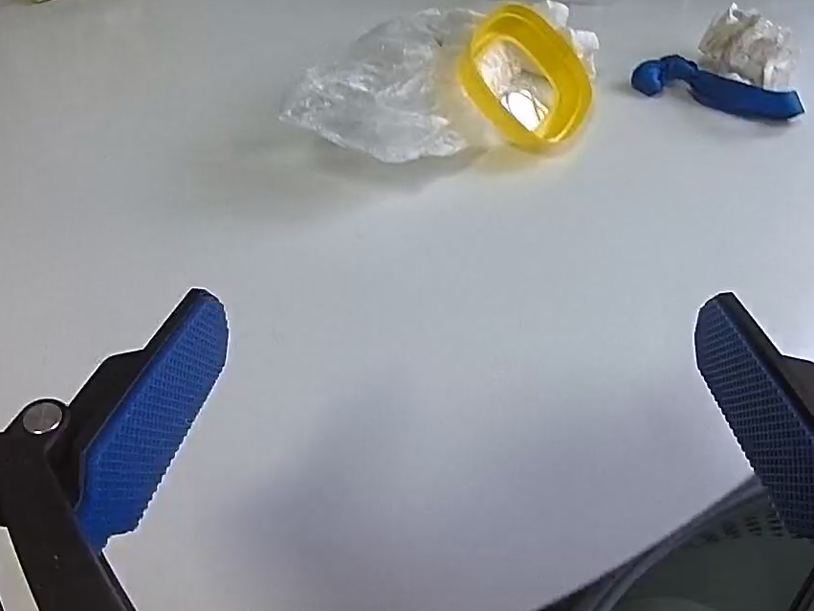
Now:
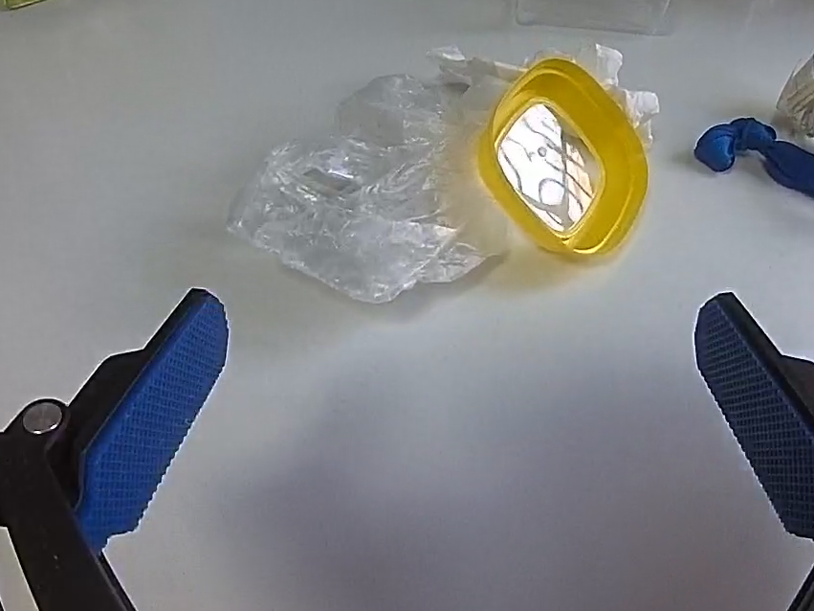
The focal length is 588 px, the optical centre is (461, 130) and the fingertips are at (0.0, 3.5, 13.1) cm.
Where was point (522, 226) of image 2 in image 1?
[496, 124]
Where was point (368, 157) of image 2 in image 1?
[377, 76]
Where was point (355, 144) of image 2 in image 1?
[367, 66]
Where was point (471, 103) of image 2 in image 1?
[451, 41]
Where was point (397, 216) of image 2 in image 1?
[404, 109]
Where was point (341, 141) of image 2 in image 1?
[357, 64]
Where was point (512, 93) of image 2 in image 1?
[482, 30]
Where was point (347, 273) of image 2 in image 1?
[370, 142]
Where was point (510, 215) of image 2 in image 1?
[486, 116]
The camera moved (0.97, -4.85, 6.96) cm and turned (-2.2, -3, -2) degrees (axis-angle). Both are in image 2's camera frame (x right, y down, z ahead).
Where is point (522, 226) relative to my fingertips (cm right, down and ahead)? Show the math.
In image 1: (496, 124)
Lens distortion: small
With the camera's turn undone = (496, 124) rotated by (2.2, 3, 2) degrees = (528, 103)
Disparity in y = 103 - 226 = -123 px
Pixels from centre = 103 - 130 = -27 px
Depth = (focal length * move down - pixels from centre * move ahead) / disparity = (588 * (-4.85) - (-27) * 6.96) / (-123) = (-2851.8 - (-187.92)) / (-123) = -2663.88 / (-123) = 21.7 cm
Right of the camera = (x - centre x) * depth / focal length = (522 - 461) * 21.7 / 588 = 2.3 cm
Down from the camera = (y - centre y) * depth / focal length = (226 - 130) * 21.7 / 588 = 3.5 cm
From the fingertips = (right, down, depth) - fingertips = (2.3, 3.5, 21.7) - (0.0, 3.5, 13.1) = (2.3, 0.0, 8.6) cm
Between the fingers? no
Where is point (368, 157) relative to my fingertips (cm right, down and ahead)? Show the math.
In image 1: (377, 76)
Lens distortion: small
With the camera's turn undone = (377, 76) rotated by (2.2, 3, 2) degrees = (410, 51)
Disparity in y = 51 - 157 = -106 px
Pixels from centre = 51 - 130 = -79 px
Depth = (focal length * move down - pixels from centre * move ahead) / disparity = (588 * (-4.85) - (-79) * 6.96) / (-106) = (-2851.8 - (-549.84)) / (-106) = -2301.96 / (-106) = 21.7 cm
Right of the camera = (x - centre x) * depth / focal length = (368 - 461) * 21.7 / 588 = -3.4 cm
Down from the camera = (y - centre y) * depth / focal length = (157 - 130) * 21.7 / 588 = 1.0 cm
From the fingertips = (right, down, depth) - fingertips = (-3.4, 1.0, 21.7) - (0.0, 3.5, 13.1) = (-3.4, -2.5, 8.6) cm
Between the fingers? no
